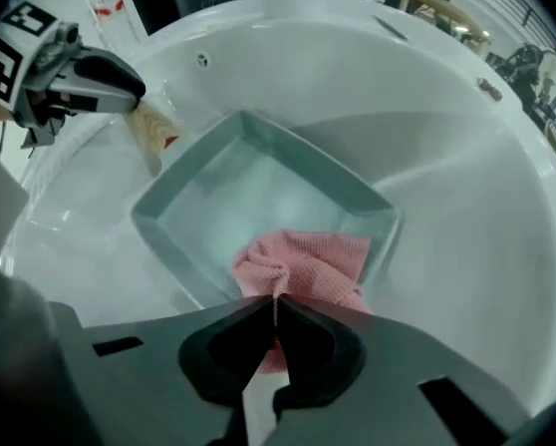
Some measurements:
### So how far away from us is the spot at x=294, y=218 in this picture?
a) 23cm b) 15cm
b

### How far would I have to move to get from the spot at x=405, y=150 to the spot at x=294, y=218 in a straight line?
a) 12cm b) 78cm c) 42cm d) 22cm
a

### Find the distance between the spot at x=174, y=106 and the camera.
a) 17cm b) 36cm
a

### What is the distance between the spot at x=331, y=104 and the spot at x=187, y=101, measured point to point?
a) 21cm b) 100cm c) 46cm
a

